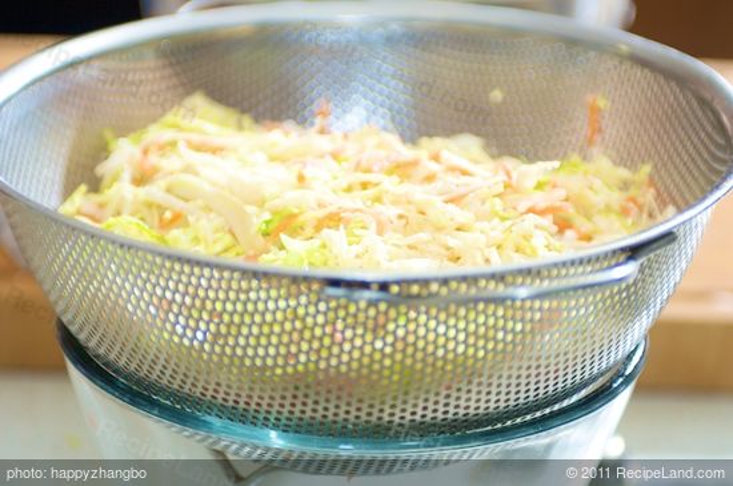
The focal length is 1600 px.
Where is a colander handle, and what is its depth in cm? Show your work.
Position in the image: (520, 290)
Edge pixels: (325, 296), (675, 240)
Apparent size = √((675 - 325)² + (296 - 240)²) = 354 px
Actual size ≈ 11.0 cm
Depth = focal length × actual size / apparent size = 1600 × 11.0 / 354 = 49.7 cm
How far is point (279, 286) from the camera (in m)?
0.492
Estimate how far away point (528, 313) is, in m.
0.506
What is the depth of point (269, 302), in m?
0.499
